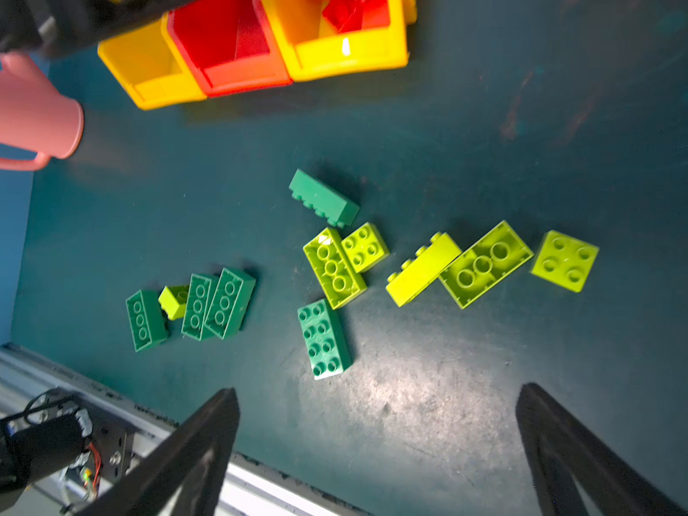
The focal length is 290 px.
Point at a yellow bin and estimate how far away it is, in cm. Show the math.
Location: (320, 51)
Opposite edges: (276, 40), (406, 40)
Size in the image = 406 - 276 = 130 px
Real size ≈ 11.9 cm
Depth = focal length · real size / size in the image = 290 · 11.9 / 130 = 26.5 cm
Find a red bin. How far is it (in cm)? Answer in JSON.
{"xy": [219, 30], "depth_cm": 32.8}
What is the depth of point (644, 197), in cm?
21.0
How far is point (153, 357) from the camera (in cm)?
37.9
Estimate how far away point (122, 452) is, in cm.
36.8
